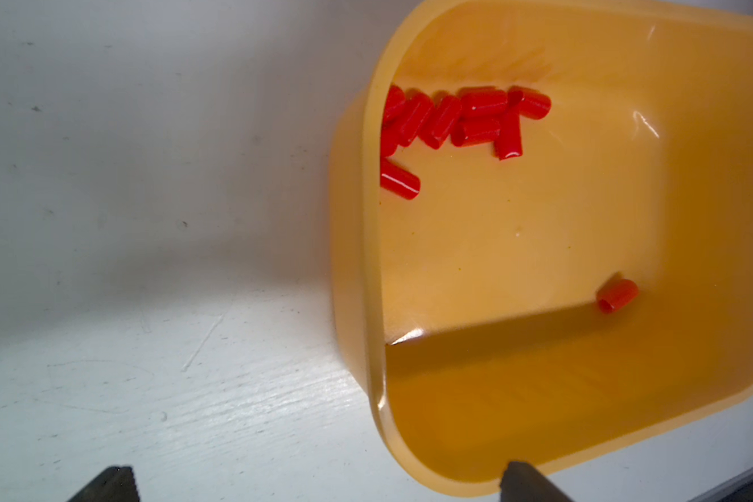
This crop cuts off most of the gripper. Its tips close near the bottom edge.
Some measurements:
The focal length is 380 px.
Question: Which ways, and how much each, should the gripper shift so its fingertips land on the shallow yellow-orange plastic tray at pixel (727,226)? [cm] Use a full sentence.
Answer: The arm brings its fingertips to the shallow yellow-orange plastic tray at pixel (727,226) by translating the gripper 22.7cm right, 1.0cm up and 13.7cm forward.

